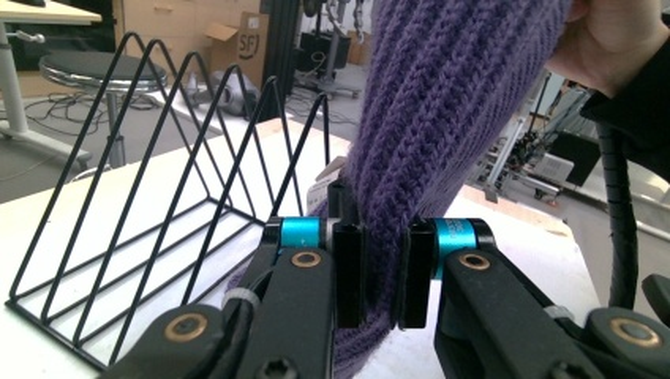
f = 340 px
which is deeper the surface at (258, 321) or the surface at (411, 231)
surface at (411, 231)
Which is closer to where the photo was taken from, the surface at (354, 157) or the surface at (154, 21)?
surface at (354, 157)
From the camera, how far is the surface at (138, 54), in inches? Leave out the unit.
94.4
Which would the camera see as farther away: the surface at (490, 242) or the surface at (547, 210)?
surface at (547, 210)
Can you estimate how far the surface at (354, 157) is from the surface at (411, 231), in inches? Leave out the unit.
1.0
